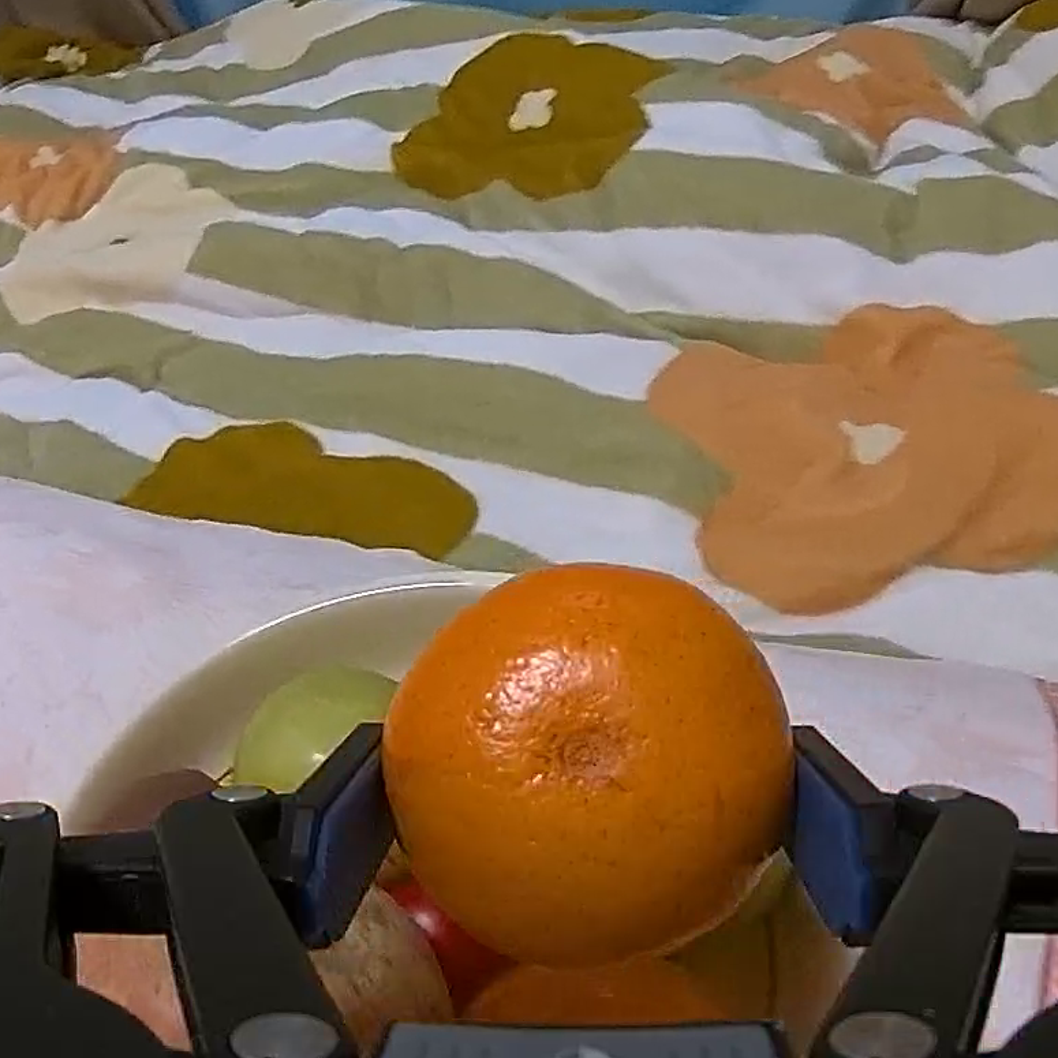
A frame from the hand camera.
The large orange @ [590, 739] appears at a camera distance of 0.11 m.
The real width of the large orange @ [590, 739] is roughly 0.05 m.
